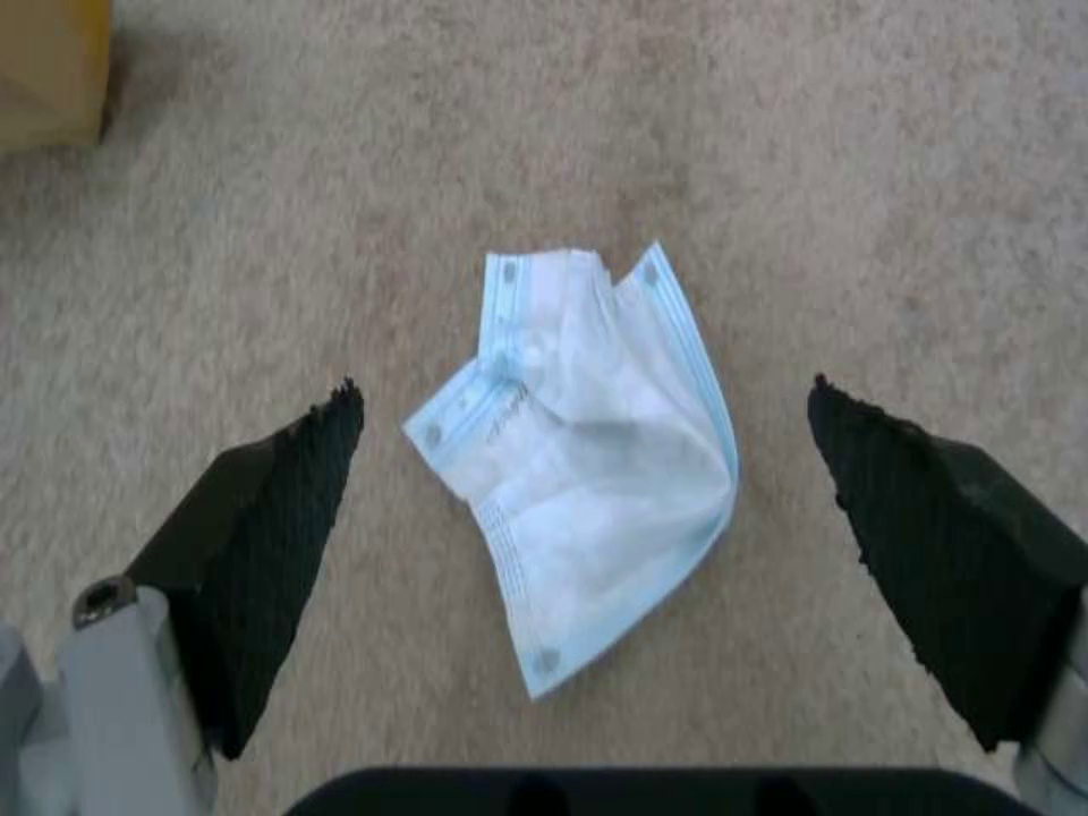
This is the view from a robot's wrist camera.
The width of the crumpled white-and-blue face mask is 0.093 metres.
